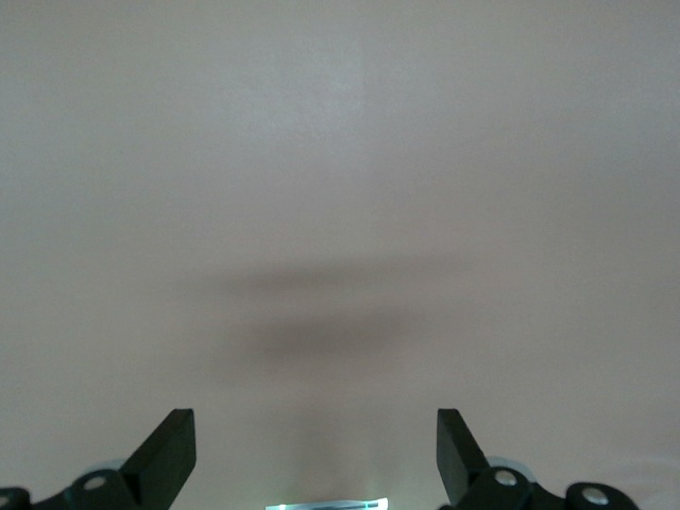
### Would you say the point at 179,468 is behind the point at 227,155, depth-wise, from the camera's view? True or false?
false

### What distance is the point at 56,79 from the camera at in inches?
19.9

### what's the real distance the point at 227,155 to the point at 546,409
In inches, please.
24.0

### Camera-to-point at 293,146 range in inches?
21.1

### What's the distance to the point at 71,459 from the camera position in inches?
24.8

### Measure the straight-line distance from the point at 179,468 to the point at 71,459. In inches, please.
25.9

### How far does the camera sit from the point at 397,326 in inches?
23.6

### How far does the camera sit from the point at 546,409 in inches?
25.3

